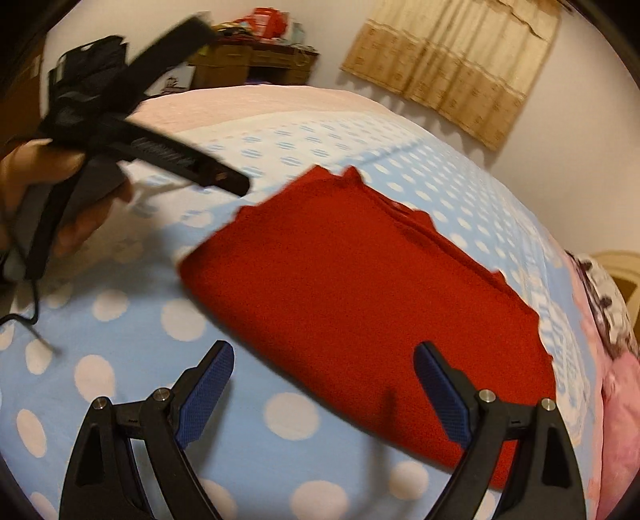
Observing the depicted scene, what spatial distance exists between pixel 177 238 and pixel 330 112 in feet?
1.984

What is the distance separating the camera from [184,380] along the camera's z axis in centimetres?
7.6

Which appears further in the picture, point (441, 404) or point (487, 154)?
point (487, 154)

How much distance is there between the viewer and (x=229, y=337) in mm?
135

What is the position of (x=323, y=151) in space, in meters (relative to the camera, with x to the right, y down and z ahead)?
(0.002, -0.208, 0.376)

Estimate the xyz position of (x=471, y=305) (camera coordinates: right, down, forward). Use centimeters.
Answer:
(15.6, 3.1, 22.4)

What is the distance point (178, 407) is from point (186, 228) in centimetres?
16.4

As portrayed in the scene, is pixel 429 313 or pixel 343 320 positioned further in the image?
pixel 429 313

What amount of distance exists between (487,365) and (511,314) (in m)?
0.121

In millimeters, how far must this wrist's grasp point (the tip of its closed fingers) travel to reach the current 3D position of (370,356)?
37

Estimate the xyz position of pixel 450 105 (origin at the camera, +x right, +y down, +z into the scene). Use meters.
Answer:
(0.998, -1.331, 1.386)

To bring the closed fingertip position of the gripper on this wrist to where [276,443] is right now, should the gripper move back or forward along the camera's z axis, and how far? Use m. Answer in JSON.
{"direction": "back", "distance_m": 0.026}

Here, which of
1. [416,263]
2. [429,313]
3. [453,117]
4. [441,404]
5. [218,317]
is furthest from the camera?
[453,117]

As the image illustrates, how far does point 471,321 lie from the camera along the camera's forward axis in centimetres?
20.6

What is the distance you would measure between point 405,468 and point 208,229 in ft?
0.753

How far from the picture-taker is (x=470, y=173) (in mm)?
693

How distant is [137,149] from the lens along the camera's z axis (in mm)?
93

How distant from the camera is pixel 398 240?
10.02 inches

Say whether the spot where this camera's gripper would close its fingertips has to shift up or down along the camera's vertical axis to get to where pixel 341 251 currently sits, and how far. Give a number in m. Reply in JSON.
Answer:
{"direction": "up", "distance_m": 0.056}

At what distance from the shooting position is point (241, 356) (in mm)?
130

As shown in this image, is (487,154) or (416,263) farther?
(487,154)

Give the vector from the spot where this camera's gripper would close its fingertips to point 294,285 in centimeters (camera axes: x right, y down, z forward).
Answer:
(-2.0, -3.0, 3.3)

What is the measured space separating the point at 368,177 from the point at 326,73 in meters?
2.279

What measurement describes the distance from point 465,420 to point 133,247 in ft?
0.745

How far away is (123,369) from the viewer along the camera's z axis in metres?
0.097

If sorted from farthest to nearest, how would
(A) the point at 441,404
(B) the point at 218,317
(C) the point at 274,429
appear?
1. (B) the point at 218,317
2. (C) the point at 274,429
3. (A) the point at 441,404

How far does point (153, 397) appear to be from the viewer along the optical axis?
0.207ft
